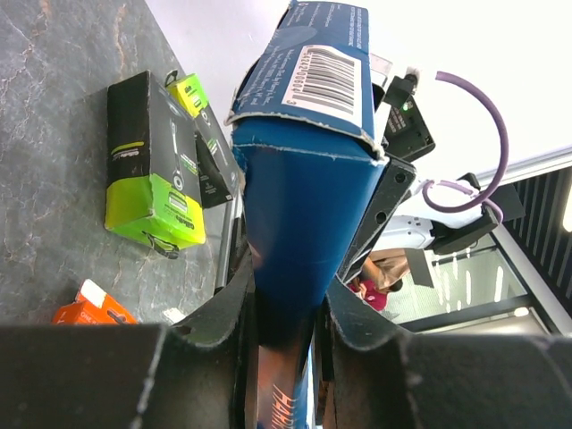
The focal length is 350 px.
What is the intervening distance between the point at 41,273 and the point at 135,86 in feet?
0.74

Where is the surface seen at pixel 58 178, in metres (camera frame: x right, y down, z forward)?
(-0.196, -0.032, 0.292)

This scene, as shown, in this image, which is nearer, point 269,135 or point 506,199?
point 269,135

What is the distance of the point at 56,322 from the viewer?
0.25 meters

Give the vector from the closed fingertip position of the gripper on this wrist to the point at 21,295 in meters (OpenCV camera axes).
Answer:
(-0.180, 0.035, 0.084)

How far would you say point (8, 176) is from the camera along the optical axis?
0.25m

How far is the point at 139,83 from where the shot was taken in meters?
0.38

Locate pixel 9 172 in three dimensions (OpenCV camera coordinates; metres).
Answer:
(-0.204, -0.031, 0.251)

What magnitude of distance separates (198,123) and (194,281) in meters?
0.22

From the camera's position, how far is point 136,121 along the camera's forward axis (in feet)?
1.19

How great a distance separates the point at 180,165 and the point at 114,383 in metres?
0.39

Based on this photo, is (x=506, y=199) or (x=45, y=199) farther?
(x=506, y=199)

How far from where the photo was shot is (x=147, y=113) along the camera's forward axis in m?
0.36

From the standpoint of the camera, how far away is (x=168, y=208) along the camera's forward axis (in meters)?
0.35

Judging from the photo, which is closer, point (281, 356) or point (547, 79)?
point (281, 356)

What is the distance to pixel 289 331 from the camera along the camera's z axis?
9.9cm

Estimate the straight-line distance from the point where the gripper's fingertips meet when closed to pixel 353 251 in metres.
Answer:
0.12

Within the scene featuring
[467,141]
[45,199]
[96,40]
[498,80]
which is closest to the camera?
[45,199]

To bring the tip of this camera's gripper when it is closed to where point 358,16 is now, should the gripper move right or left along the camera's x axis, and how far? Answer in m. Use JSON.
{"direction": "right", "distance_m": 0.023}

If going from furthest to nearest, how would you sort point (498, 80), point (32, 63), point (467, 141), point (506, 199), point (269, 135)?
point (506, 199) > point (467, 141) > point (498, 80) > point (32, 63) > point (269, 135)

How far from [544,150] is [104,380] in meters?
1.06

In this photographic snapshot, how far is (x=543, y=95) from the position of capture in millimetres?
763

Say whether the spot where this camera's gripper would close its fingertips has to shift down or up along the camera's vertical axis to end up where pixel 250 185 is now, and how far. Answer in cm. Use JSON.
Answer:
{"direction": "up", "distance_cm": 2.5}

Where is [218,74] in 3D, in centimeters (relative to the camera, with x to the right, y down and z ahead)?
(-14.1, -27.5, 67.9)

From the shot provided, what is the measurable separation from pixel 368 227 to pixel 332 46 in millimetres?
186

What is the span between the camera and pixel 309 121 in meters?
0.07

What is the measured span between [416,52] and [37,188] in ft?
2.23
